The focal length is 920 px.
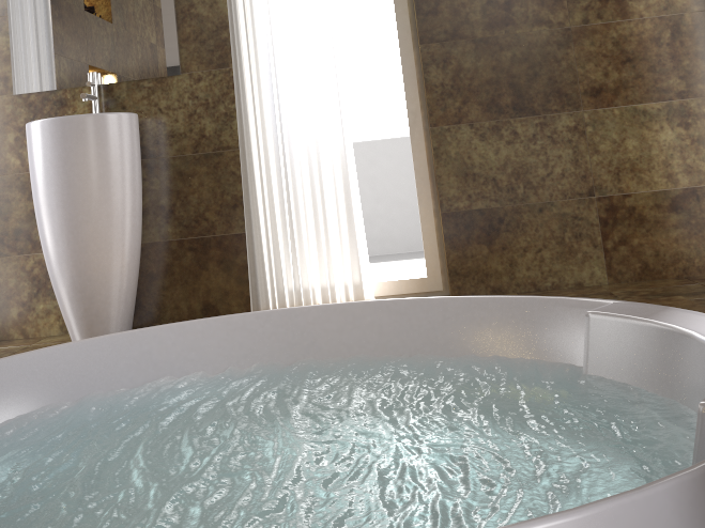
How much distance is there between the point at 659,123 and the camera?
152 inches

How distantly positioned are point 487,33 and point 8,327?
2435 mm

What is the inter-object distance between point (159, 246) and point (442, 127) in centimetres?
132

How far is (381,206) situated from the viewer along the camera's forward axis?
654 cm

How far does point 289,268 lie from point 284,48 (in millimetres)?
937

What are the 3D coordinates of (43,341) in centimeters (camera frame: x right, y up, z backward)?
(-130, -32, -397)

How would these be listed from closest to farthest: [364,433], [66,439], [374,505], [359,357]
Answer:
[374,505]
[364,433]
[66,439]
[359,357]

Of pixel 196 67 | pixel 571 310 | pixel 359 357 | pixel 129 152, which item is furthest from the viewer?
pixel 196 67

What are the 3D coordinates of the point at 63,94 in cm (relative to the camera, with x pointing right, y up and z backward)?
(-128, 73, -399)

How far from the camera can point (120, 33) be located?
394 centimetres

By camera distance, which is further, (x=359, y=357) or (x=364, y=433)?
(x=359, y=357)

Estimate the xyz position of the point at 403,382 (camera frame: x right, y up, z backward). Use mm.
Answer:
(115, -260, -2236)

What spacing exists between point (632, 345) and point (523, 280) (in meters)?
1.94

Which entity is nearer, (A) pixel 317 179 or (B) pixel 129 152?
(B) pixel 129 152

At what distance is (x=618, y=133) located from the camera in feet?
12.7

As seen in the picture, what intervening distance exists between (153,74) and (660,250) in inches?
88.6

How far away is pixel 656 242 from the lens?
3.91 metres

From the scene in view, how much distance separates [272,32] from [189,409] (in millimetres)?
2142

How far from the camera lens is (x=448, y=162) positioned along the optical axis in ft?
12.9

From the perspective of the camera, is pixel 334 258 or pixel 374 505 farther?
pixel 334 258

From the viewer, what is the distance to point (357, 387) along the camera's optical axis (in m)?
2.20

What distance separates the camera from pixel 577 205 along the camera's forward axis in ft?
12.8

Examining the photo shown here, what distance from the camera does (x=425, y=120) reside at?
13.2 feet
